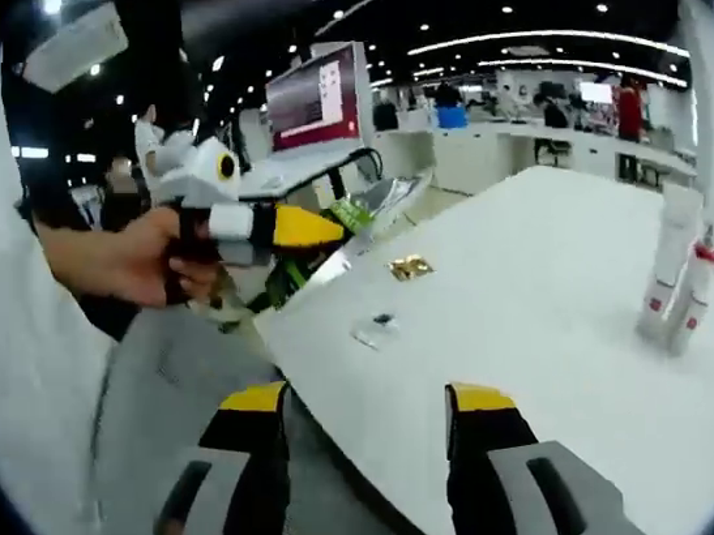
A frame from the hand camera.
Depth of the spot at <407, 453> from the viewer, in m? 0.203
Length of the straight line joining the spot at <167, 155> and the spot at <407, 453>, in m? 0.346
Give the depth of the spot at <402, 467> relative to the camera. [m] 0.191
The spot at <167, 155> and the spot at <454, 223>: which one is nearer to the camera? spot at <167, 155>
Depth reading at the spot at <353, 210>, in m? 0.201
